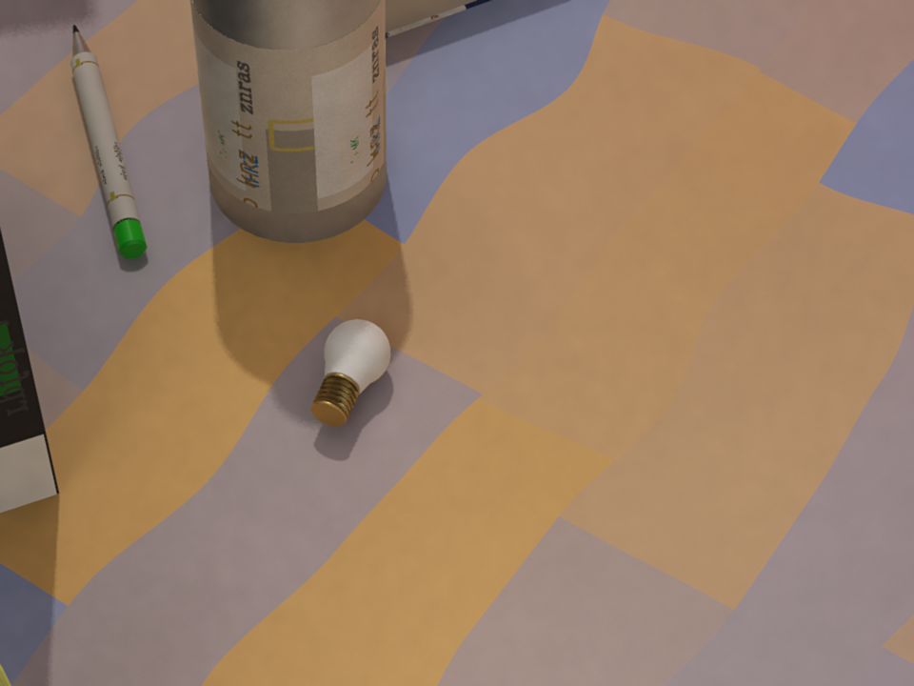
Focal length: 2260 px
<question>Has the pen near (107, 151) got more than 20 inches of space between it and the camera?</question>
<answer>yes</answer>
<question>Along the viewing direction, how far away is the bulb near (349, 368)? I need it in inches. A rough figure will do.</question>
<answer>27</answer>
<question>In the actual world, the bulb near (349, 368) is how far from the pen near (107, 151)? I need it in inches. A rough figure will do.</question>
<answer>5</answer>
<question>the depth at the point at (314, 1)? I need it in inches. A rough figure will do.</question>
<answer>26</answer>
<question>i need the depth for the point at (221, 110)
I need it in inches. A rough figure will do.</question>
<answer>28</answer>
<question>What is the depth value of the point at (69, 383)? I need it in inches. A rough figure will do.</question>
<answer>28</answer>
